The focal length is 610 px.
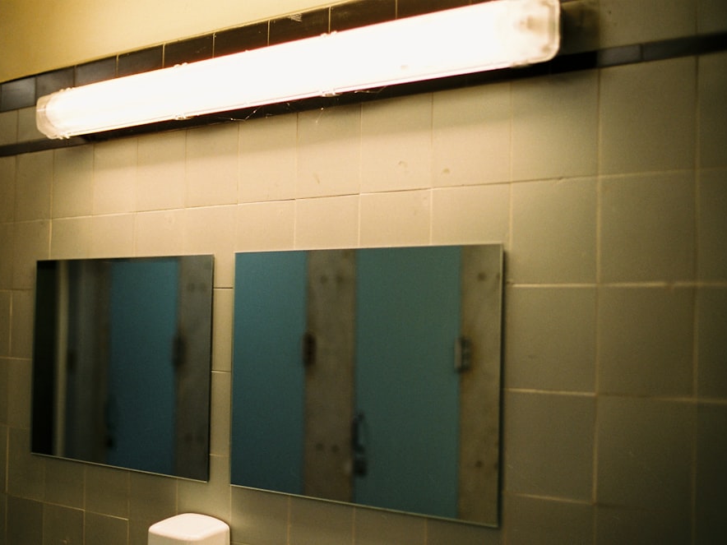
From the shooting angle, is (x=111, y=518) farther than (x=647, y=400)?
Yes

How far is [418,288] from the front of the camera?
1.26 m

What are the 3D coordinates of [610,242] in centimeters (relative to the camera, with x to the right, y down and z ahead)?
(45, -6, 112)

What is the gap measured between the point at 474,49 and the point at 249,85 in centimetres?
50

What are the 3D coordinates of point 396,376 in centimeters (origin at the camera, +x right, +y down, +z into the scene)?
(7, 22, 127)

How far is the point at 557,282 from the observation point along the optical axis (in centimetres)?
115

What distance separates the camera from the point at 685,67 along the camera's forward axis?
1.09 metres

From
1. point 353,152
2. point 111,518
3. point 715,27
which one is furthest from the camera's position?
point 111,518

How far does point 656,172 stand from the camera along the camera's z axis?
1096mm

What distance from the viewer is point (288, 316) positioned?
1399 mm

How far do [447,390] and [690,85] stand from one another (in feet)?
2.32

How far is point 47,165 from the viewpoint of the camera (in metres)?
1.81

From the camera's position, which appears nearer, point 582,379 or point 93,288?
point 582,379

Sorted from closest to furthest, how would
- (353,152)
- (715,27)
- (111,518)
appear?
(715,27)
(353,152)
(111,518)

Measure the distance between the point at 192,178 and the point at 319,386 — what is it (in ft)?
2.09

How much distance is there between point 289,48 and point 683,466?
1090mm

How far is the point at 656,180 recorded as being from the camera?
3.60 ft

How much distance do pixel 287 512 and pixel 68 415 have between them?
2.44 ft

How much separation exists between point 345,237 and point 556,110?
504mm

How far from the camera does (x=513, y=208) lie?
1.20 meters

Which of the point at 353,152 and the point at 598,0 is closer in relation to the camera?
the point at 598,0

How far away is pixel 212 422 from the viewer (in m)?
1.50

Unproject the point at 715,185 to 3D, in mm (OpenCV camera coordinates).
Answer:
(604, -149, 1058)
